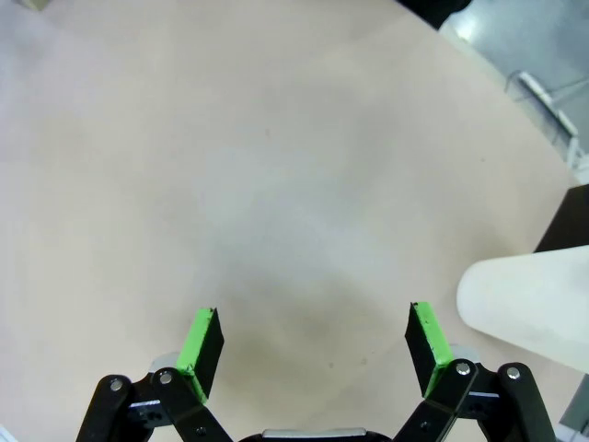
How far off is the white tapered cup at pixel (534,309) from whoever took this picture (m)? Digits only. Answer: 0.162
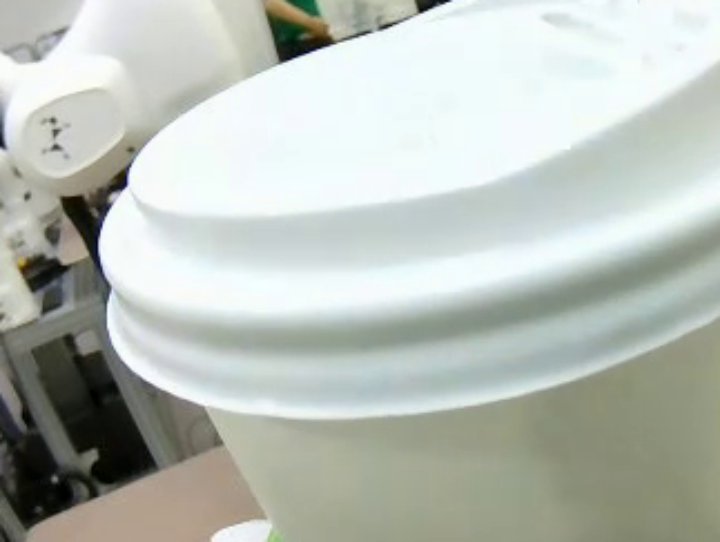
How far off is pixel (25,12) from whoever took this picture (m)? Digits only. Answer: 5.551
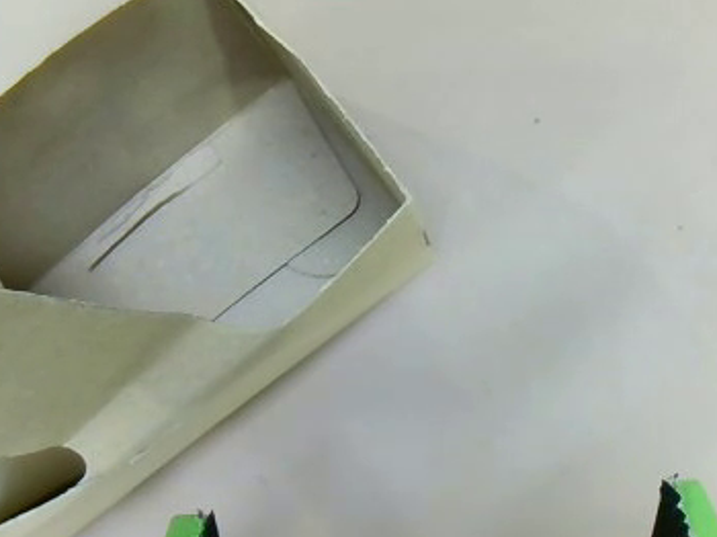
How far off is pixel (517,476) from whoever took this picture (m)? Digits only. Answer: 0.224
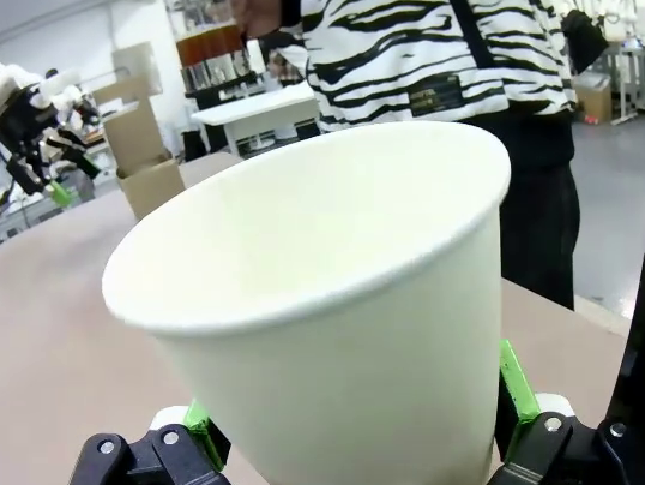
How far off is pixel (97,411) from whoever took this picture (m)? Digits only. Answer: 0.283
